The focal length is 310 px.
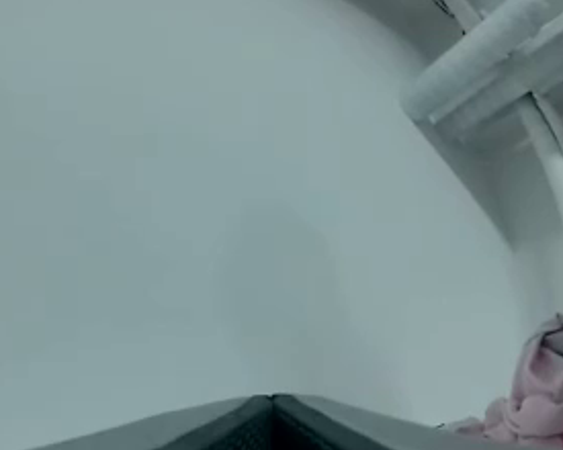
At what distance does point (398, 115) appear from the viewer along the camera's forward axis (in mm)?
991

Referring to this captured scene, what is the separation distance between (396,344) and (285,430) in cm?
60.5

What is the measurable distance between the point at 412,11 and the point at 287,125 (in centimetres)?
150.5

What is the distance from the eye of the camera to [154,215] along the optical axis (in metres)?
0.470

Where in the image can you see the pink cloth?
(551, 397)

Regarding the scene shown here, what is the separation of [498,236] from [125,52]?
132.6 cm

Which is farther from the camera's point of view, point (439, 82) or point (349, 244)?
point (439, 82)

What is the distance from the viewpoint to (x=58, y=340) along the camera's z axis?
1.108ft

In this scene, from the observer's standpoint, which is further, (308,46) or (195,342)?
(308,46)

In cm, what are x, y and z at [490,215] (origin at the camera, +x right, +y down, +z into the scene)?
(81.4, -4.7, 108.5)

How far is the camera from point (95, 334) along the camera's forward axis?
0.364m

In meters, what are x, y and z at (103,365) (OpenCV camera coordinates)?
(-0.239, 0.185, 0.354)

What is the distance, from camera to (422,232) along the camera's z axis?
80.4cm

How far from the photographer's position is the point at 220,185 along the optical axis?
0.550 metres

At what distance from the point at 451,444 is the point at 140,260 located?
448mm

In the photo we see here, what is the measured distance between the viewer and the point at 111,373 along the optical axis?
1.163ft

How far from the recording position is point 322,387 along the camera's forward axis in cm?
49.2
